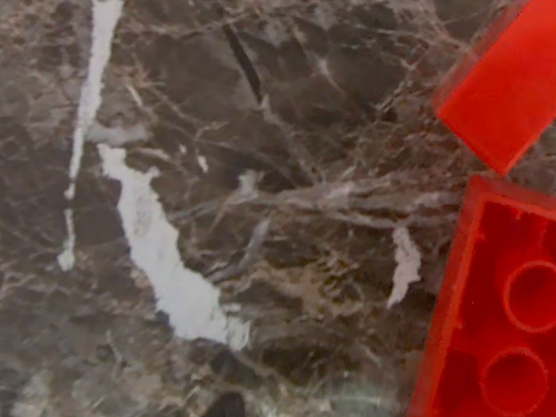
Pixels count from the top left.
Operator: Tell me the distance between the camera and the red oblong brick at (512, 377).
Robot: 11.2 centimeters
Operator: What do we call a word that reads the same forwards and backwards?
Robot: A palindrome
Operator: Check whether the distance from the camera to the point at (346, 343) is below 20 centimeters. (Y/N)
Robot: Y
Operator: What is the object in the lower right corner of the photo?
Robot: It is a toy building brick with its hollow underside showing.
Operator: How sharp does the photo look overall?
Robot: Slightly soft and blurry
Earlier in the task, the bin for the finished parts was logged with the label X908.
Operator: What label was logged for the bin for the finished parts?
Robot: The bin for the finished parts was labelled X908.
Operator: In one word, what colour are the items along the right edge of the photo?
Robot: Red
